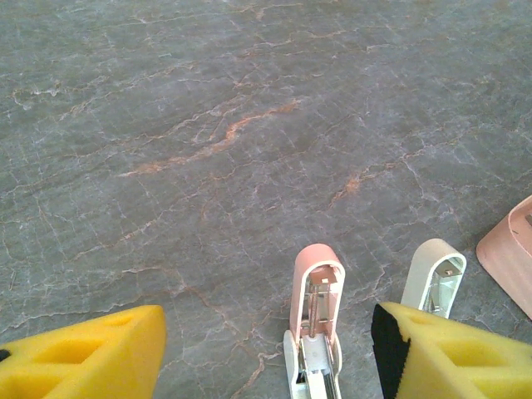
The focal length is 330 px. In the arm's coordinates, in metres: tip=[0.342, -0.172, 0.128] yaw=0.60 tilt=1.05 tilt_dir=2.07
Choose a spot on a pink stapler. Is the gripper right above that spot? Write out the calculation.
Pink stapler: pixel (312, 351)
Going straight down, the gripper lands at: (236, 370)
Offset right in the picture: about 0.041 m
Offset up in the picture: about 0.008 m
Picture right, in the arm's axes = (cos(yaw), sin(yaw)) = (cos(0.60), sin(0.60)) = (0.825, 0.565)
Picture up, in the arm's axes = (-sin(yaw), cos(yaw)) = (-0.565, 0.825)
Move = offset right * picture right + offset up * picture up = 0.041 * (0.825, 0.565) + 0.008 * (-0.565, 0.825) = (0.029, 0.030) m
New position = tip + move = (0.342, -0.172) + (0.029, 0.030) = (0.371, -0.142) m
Length of the move = sqrt(0.029^2 + 0.030^2) = 0.042 m
Lined up (within 0.02 m)? 0.042 >= 0.02, so no
